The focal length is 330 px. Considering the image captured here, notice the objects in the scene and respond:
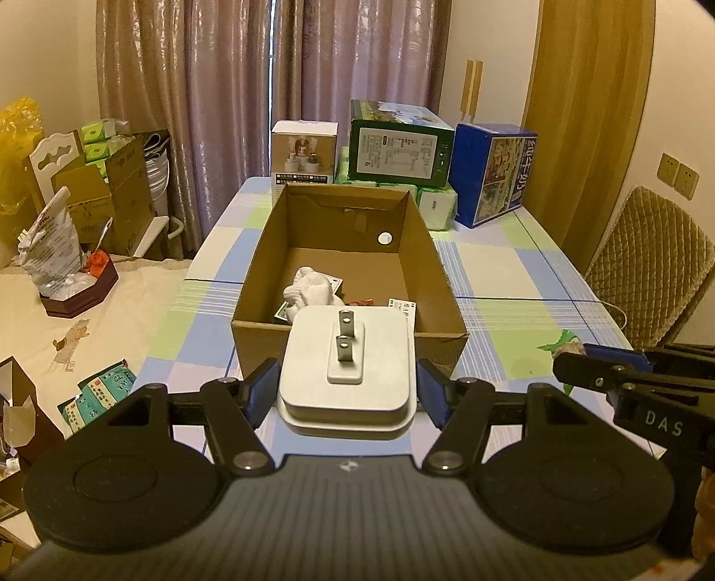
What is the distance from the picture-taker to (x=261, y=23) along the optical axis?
3.799 feet

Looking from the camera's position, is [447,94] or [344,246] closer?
[344,246]

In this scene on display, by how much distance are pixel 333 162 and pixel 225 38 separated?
121.6cm

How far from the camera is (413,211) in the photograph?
51.3 centimetres

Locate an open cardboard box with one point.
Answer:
(267, 232)

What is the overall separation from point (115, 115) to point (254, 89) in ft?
2.834

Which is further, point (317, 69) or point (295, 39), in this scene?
point (317, 69)

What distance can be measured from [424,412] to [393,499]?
1.118 feet

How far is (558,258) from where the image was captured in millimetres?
666

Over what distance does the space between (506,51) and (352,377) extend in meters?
1.112

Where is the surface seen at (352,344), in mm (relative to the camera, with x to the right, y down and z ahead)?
(2, 26, 141)

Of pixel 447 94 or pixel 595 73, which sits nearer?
pixel 595 73

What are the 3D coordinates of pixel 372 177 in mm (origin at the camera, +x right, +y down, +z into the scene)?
(45, -211, 643)

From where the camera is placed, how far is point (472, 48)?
3.278ft

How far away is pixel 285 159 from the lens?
64.5cm

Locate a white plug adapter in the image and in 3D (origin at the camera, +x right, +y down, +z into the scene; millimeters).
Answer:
[344,371], at (-2, 35, 130)

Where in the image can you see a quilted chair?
[648,263]

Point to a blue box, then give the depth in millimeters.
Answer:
(489, 172), 658 millimeters

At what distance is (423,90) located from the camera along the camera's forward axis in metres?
1.414

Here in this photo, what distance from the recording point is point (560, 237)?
39.56 inches

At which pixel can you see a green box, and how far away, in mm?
[398, 142], 597 mm

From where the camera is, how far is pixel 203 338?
1.396ft
